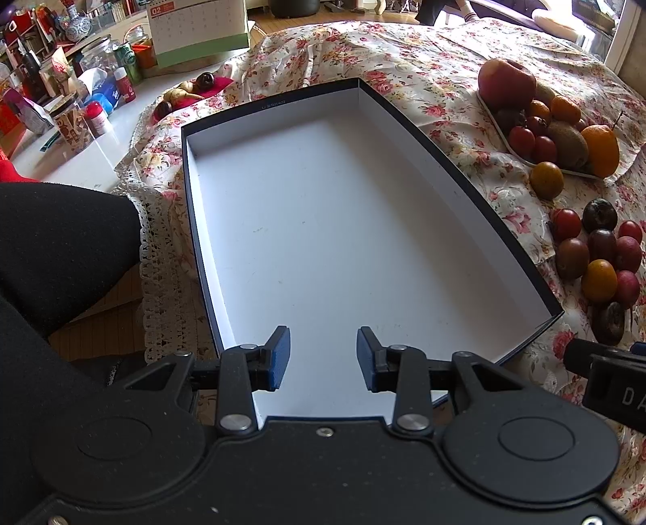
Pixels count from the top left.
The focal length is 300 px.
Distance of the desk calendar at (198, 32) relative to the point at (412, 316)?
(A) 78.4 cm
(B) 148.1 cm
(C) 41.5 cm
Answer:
A
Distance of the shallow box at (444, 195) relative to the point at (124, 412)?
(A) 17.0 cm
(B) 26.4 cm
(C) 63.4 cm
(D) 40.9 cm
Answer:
B
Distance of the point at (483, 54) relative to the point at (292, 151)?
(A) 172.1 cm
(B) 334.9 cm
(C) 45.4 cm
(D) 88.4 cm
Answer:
C
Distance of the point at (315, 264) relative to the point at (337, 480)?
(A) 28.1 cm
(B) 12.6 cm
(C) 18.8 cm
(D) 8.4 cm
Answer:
C
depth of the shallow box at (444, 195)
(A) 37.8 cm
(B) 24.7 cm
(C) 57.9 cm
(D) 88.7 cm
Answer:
B
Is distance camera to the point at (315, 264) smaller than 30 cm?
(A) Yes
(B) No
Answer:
A
